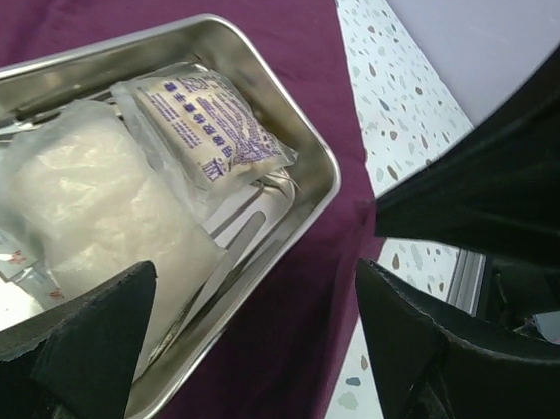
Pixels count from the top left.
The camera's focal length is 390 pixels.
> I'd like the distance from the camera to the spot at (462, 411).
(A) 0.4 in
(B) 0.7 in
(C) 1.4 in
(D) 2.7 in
(D) 2.7 in
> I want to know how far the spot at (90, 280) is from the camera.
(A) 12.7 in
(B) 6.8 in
(B) 6.8 in
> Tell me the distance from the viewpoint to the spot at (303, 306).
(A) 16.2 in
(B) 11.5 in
(B) 11.5 in
